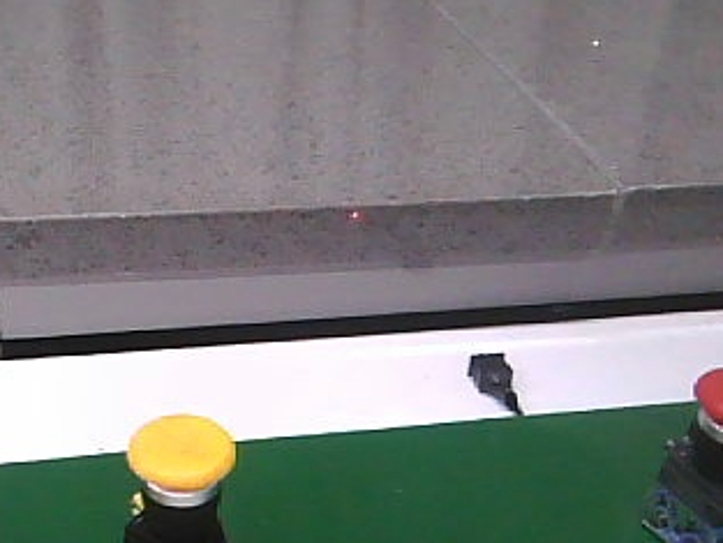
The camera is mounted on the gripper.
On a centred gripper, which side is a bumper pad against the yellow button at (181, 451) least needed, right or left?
right
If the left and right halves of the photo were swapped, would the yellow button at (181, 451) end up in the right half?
yes
